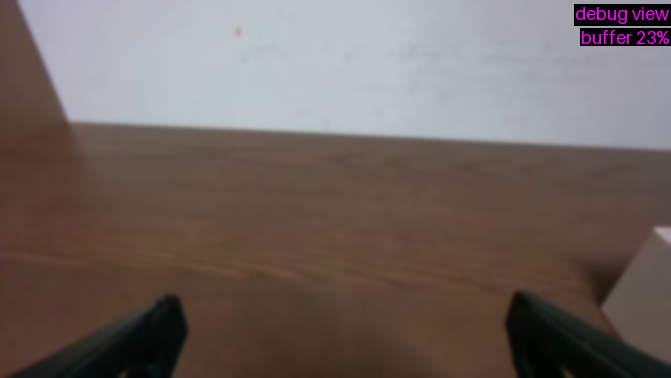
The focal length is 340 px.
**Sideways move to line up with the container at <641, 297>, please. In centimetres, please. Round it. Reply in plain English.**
Looks like 23 cm right.

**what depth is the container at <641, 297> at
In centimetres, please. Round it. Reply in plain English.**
Depth: 26 cm.

